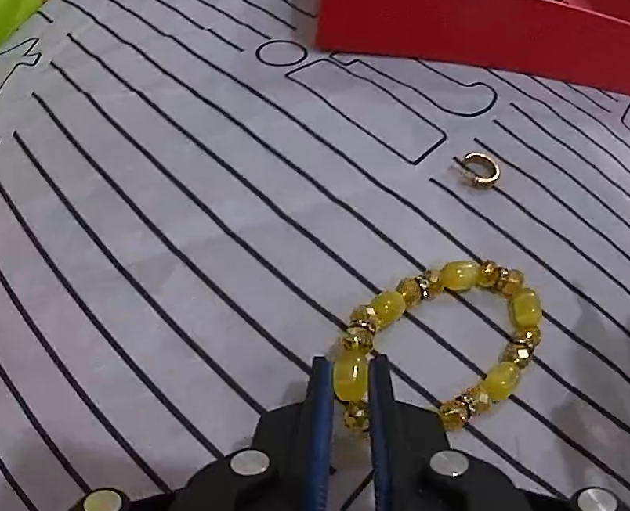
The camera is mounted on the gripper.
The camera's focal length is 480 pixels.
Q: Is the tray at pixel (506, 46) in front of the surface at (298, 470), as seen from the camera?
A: No
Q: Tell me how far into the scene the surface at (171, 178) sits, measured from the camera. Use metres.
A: 0.177 m
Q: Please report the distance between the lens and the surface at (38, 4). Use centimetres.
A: 24.8 cm
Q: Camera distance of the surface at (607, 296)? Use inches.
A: 6.6 in
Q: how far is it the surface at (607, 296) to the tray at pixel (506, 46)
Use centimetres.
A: 14.0 cm
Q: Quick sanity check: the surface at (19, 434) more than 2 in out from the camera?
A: Yes
